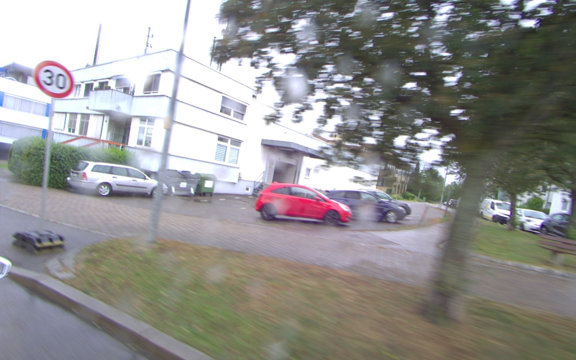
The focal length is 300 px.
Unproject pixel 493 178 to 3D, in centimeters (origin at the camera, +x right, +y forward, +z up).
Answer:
(226, 327, 10)

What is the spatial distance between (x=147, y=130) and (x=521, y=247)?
20086mm

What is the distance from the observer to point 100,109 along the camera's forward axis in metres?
20.2

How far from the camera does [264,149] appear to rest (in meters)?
25.3

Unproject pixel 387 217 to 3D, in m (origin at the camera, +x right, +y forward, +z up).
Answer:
(4.83, 14.64, -1.39)

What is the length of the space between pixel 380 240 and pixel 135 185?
11.8m

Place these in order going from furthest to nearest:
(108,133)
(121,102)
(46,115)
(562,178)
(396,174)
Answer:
(46,115) → (108,133) → (121,102) → (562,178) → (396,174)

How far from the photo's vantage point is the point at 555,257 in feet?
26.0

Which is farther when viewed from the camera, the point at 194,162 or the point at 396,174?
the point at 194,162

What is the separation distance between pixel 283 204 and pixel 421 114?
8.53 meters

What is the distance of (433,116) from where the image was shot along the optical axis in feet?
11.9

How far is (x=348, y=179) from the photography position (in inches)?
211

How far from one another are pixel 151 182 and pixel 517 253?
50.7 feet

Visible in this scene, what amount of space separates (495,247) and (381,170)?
721 cm

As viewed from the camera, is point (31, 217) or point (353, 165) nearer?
point (353, 165)

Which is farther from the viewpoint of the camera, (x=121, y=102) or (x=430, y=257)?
(x=121, y=102)

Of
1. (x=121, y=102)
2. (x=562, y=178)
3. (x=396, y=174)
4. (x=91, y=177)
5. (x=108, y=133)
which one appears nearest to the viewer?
(x=396, y=174)

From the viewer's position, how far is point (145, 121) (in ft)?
68.9

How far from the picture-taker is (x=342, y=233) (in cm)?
968

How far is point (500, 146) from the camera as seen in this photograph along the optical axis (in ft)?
10.5

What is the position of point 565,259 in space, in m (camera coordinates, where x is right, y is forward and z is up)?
(7.77, 8.33, -1.95)

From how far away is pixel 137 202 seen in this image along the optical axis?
13.0 meters

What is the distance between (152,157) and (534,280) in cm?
1827
